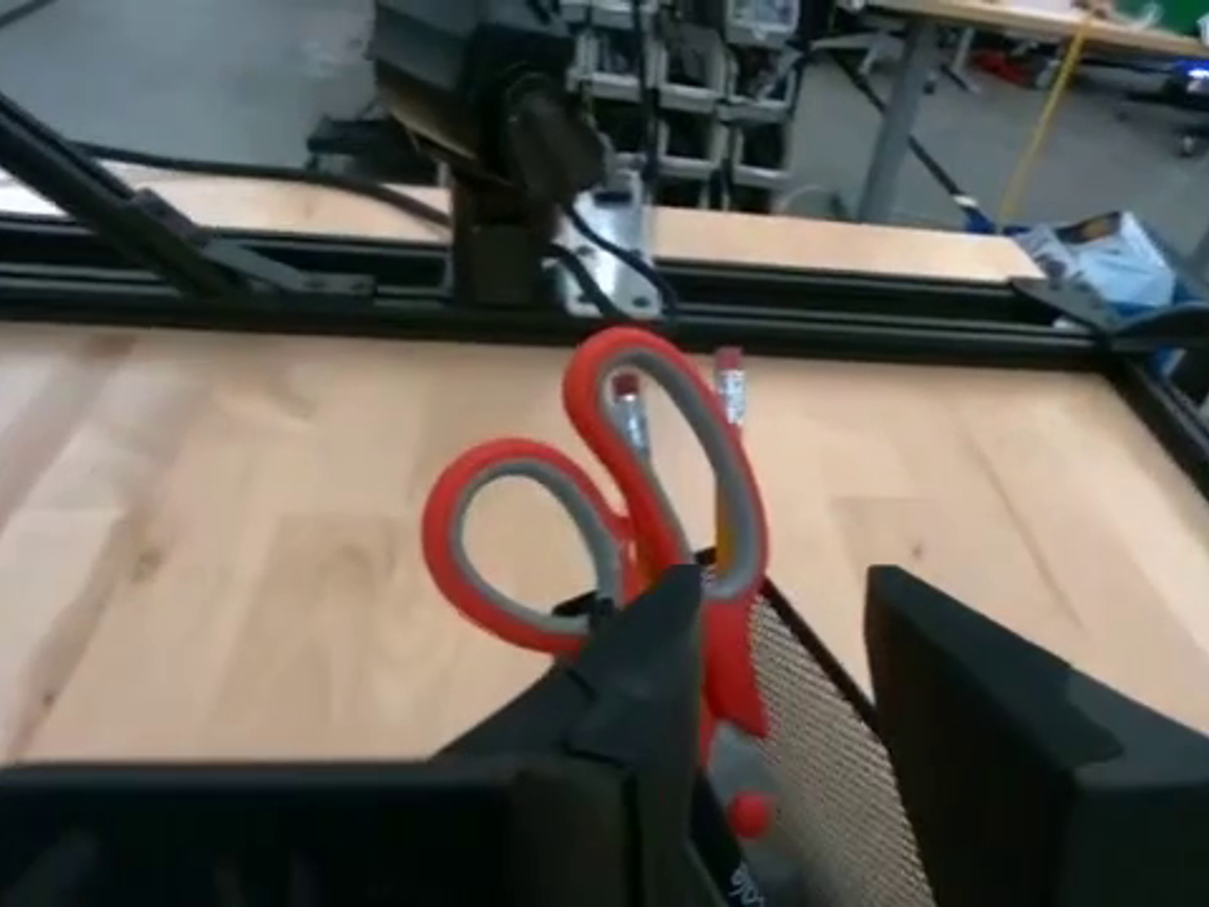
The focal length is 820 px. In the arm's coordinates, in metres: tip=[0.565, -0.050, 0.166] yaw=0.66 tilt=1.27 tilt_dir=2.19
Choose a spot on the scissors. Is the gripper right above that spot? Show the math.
Scissors: at (635, 540)
Going straight down, the gripper lands at: (709, 855)
Error right in the picture: about -0.019 m
Error up in the picture: about 0.054 m
Picture right, in the arm's axes = (cos(yaw), sin(yaw)) = (cos(0.66), sin(0.66)) = (0.790, 0.613)
Picture up, in the arm's axes = (-sin(yaw), cos(yaw)) = (-0.613, 0.790)
Move = error right * picture right + error up * picture up = -0.019 * (0.790, 0.613) + 0.054 * (-0.613, 0.790) = (-0.048, 0.031) m
Goal = tip + move = (0.565, -0.050) + (-0.048, 0.031) = (0.517, -0.019) m
Distance to move = sqrt((-0.048)^2 + 0.031^2) = 0.057 m
Lined up (within 0.02 m)? 0.057 >= 0.02, so no
